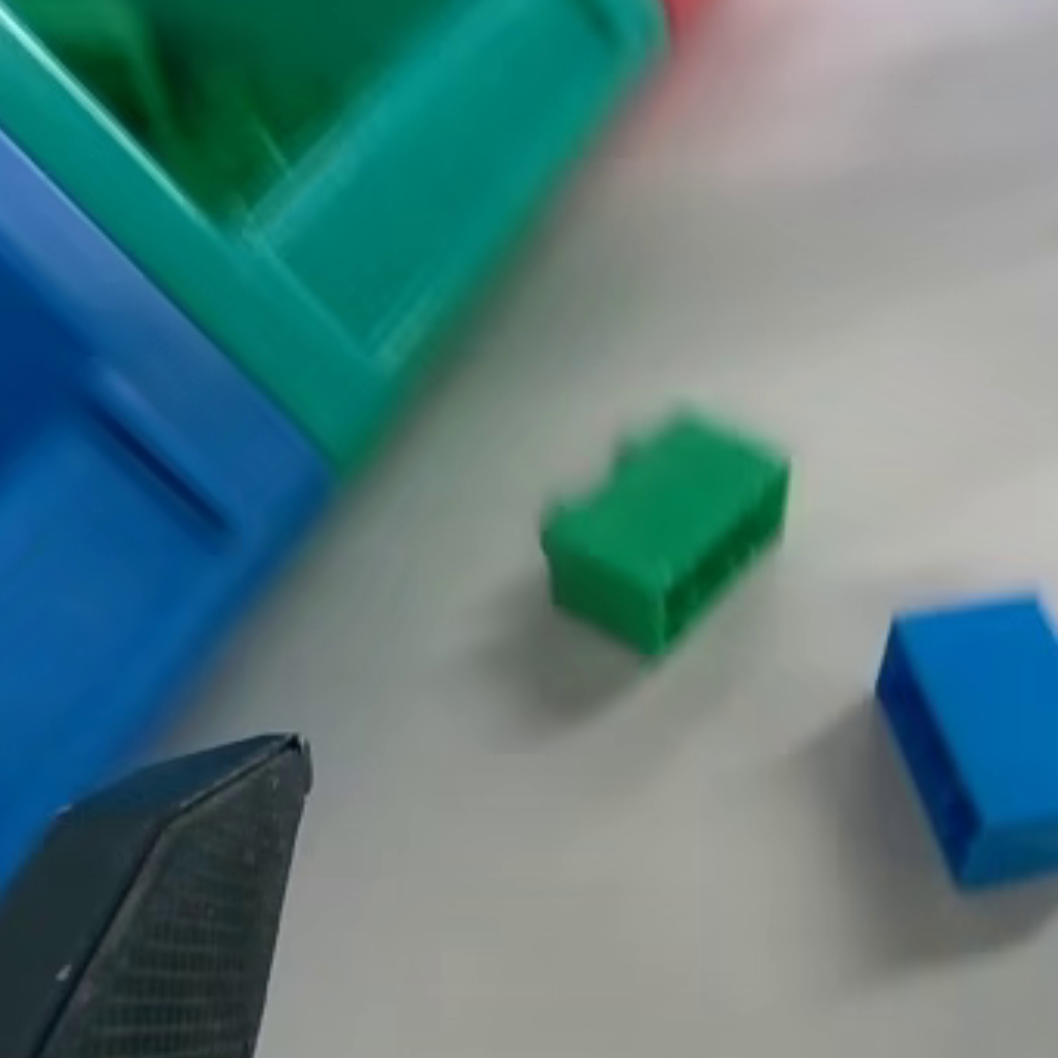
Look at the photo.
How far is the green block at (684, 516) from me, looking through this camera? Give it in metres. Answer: 0.171
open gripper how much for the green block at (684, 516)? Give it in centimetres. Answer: 2.3
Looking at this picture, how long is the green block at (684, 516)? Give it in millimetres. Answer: 36
